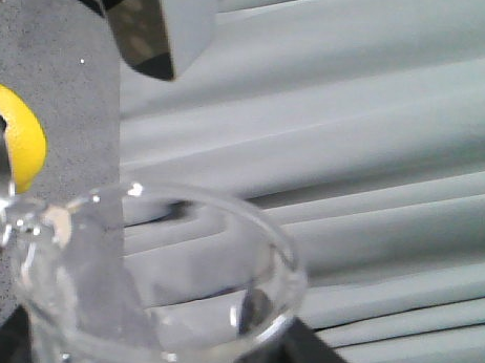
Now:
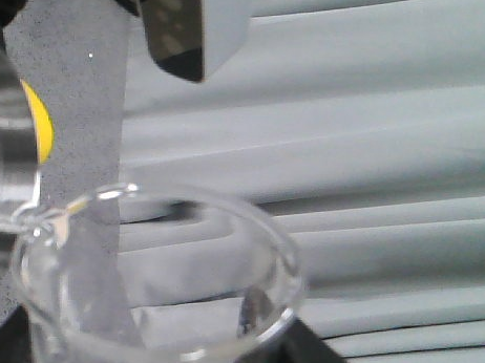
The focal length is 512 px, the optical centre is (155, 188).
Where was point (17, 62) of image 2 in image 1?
[7, 74]
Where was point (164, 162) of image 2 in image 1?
[164, 161]
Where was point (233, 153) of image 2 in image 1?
[232, 147]
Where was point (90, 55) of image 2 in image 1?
[82, 60]
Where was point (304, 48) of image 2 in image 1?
[296, 36]
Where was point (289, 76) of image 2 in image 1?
[282, 65]
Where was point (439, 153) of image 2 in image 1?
[439, 131]
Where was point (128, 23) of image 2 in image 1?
hidden
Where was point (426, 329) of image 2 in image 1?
[438, 309]
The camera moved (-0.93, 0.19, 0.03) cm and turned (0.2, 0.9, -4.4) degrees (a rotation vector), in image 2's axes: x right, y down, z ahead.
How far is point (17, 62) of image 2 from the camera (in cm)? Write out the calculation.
In image 1: (7, 74)
Lens distortion: small
Corrected for the turn = (7, 74) rotated by (-0.2, -0.9, 4.4) degrees = (8, 64)
Parallax in x = 8 - 17 = -9 px, too small to triangulate
Depth by eye ≈ 50.8 cm
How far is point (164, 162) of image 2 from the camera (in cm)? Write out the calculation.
In image 1: (164, 161)
Lens distortion: small
Corrected for the turn = (164, 161) rotated by (-0.2, -0.9, 4.4) degrees = (158, 163)
Parallax in x = 158 - 164 = -6 px, too small to triangulate
Depth by eye ≈ 76.6 cm
